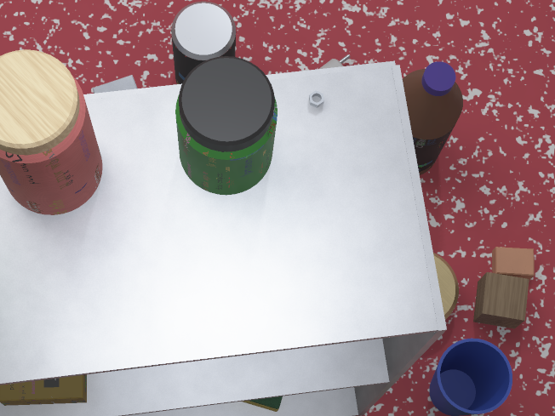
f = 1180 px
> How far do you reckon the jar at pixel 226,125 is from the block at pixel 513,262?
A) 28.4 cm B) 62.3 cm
B
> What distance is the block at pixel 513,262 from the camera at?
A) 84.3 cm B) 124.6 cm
B
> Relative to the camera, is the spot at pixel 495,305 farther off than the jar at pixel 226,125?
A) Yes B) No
A
